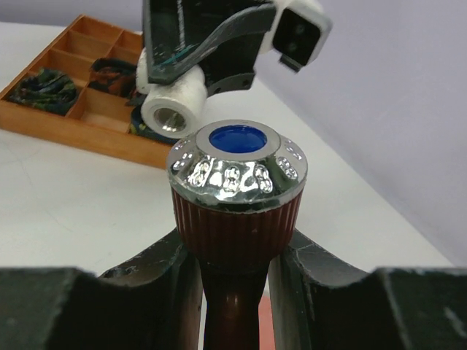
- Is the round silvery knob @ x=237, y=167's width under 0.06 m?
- Yes.
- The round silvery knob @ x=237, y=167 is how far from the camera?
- 0.077 m.
